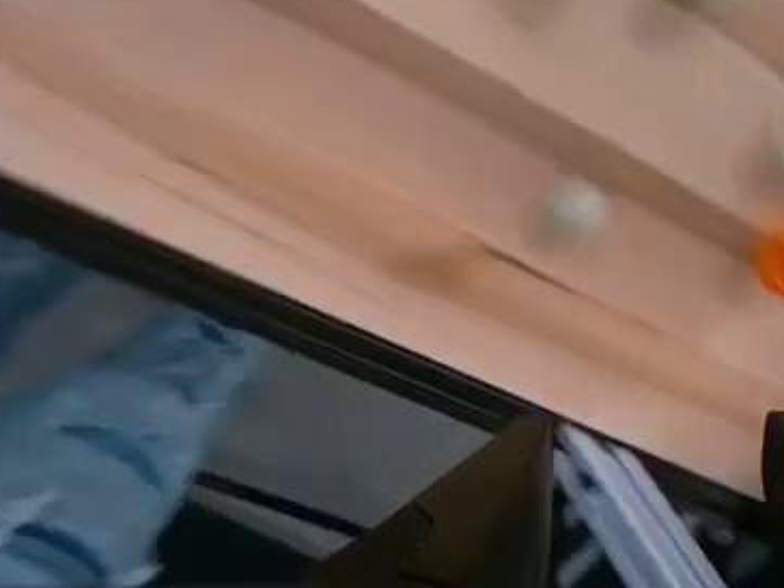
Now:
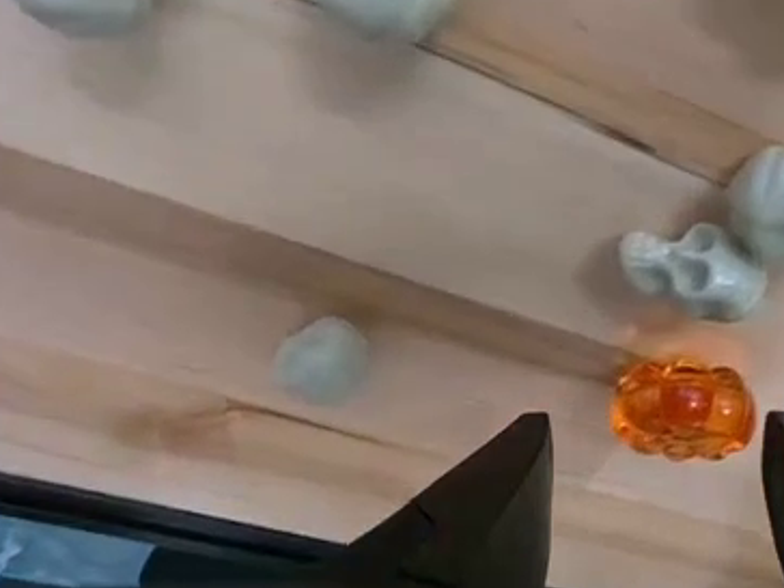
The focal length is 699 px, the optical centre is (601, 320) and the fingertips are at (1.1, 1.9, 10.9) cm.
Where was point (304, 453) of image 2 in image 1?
[523, 300]
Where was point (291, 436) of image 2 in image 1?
[519, 283]
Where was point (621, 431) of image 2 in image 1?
[771, 286]
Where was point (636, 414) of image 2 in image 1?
[783, 273]
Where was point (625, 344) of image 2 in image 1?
[764, 220]
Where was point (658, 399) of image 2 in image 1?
out of view
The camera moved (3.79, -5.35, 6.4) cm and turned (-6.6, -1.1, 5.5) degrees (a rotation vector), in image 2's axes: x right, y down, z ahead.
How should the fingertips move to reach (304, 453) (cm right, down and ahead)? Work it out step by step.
In image 1: (523, 300)
Lens distortion: small
With the camera's turn undone = (523, 300) rotated by (6.6, 1.1, -5.5) degrees = (530, 226)
Parallax in y = 226 − 453 = -227 px
Pixels from centre = 226 − 320 = -94 px
Depth = (focal length × move down − pixels from centre × move ahead) ÷ parallax = (699 × (-5.35) − (-94) × 6.4) ÷ (-227) = (-3739.65 − (-601.6)) ÷ (-227) = -3138.05 ÷ (-227) = 13.8 cm
Right of the camera = (x − centre x) × depth ÷ focal length = (304 − 601) × 13.8 ÷ 699 = -5.9 cm
Down from the camera = (y − centre y) × depth ÷ focal length = (453 − 320) × 13.8 ÷ 699 = 2.6 cm
From the fingertips = (right, down, depth) − fingertips = (-5.9, 2.6, 13.8) − (1.1, 1.9, 10.9) = (-7.0, 0.7, 2.9) cm
If I closed now, would that point be between the fingertips? no
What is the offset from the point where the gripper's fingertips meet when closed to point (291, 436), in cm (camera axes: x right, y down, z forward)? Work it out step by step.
In image 1: (519, 283)
Lens distortion: small
With the camera's turn undone = (519, 283) rotated by (6.6, 1.1, -5.5) degrees = (525, 209)
Parallax in x = 525 − 291 = 234 px
Pixels from centre = 525 − 601 = -76 px
Depth = (focal length × move right − pixels from centre × move ahead) ÷ parallax = (699 × 3.79 − (-76) × 6.4) ÷ 234 = (2649.21 − (-486.4)) ÷ 234 = 3135.61 ÷ 234 = 13.4 cm
Right of the camera = (x − centre x) × depth ÷ focal length = (291 − 601) × 13.4 ÷ 699 = -5.9 cm
Down from the camera = (y − centre y) × depth ÷ focal length = (436 − 320) × 13.4 ÷ 699 = 2.2 cm
From the fingertips = (right, down, depth) − fingertips = (-5.9, 2.2, 13.4) − (1.1, 1.9, 10.9) = (-7.0, 0.3, 2.5) cm
If I closed now, would that point be between the fingertips? no
